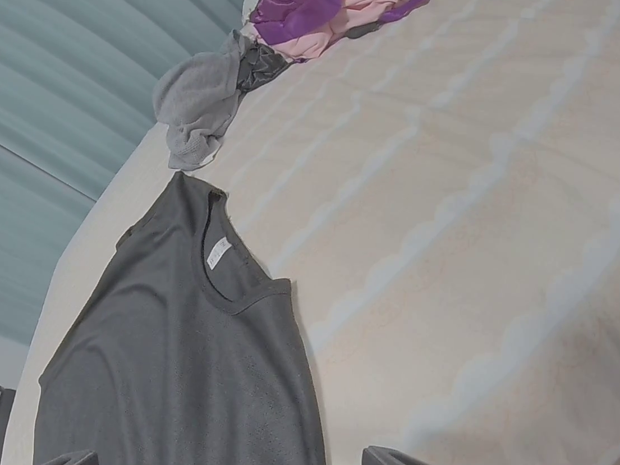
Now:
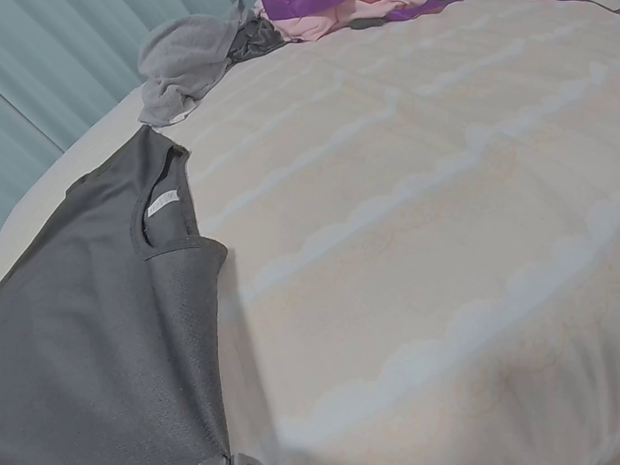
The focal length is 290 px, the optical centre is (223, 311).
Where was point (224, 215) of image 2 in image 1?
[283, 256]
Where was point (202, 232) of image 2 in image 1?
[272, 274]
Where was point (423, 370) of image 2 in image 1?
[487, 379]
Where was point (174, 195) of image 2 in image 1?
[226, 241]
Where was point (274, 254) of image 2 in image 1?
[340, 291]
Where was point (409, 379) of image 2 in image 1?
[476, 388]
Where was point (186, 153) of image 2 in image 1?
[224, 195]
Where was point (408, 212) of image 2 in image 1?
[453, 235]
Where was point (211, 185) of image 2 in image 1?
[262, 227]
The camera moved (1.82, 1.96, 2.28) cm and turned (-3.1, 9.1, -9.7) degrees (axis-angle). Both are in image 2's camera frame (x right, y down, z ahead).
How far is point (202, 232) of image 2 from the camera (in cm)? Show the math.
Same point in image 1: (272, 274)
Lens distortion: small
Without the rotation = (272, 274) rotated by (3.1, -9.1, 9.7) degrees = (233, 264)
Shift in y = 264 − 232 = 32 px
Pixels from centre = 264 − 311 = -47 px
Depth = (focal length × move down − pixels from centre × move ahead) ÷ shift = (290 × 1.96 − (-47) × 2.28) ÷ 32 = (568.4 − (-107.16)) ÷ 32 = 675.56 ÷ 32 = 21.1 cm
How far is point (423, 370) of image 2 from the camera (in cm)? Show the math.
Same point in image 1: (487, 379)
Lens distortion: too large to triangulate
Estimated depth ≈ 9.2 cm
